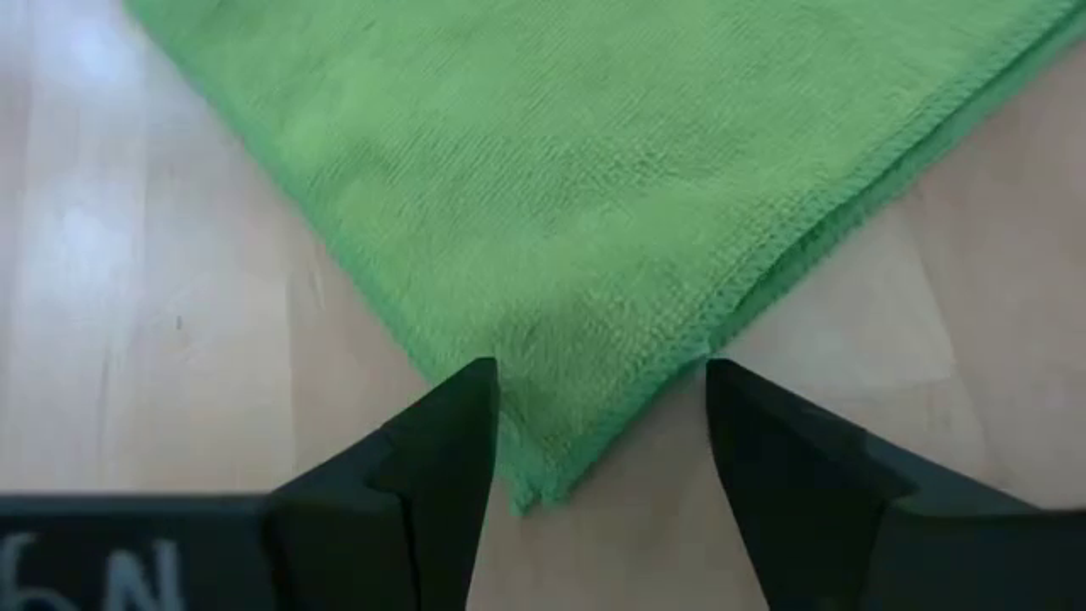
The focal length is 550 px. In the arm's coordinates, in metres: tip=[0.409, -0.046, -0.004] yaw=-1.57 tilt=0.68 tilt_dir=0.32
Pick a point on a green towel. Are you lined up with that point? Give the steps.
Green towel: pixel (574, 170)
Going straight down, the gripper lands at: (596, 401)
Gap right in the picture ~ -0.004 m
Gap up in the picture ~ 0.051 m
Picture right, in the arm's axes = (cos(yaw), sin(yaw)) = (cos(-1.57), sin(-1.57)) = (0.001, -1.000)
Picture up, in the arm's axes = (-sin(yaw), cos(yaw)) = (1.000, 0.001)
Move = gap right * picture right + gap up * picture up = -0.004 * (0.001, -1.000) + 0.051 * (1.000, 0.001) = (0.051, 0.004) m
Goal = tip + move = (0.409, -0.046) + (0.051, 0.004) = (0.460, -0.042) m
Distance to move = sqrt(0.051**2 + 0.004**2) = 0.051 m
Lined up (within 0.02 m)? 0.051 >= 0.02, so no
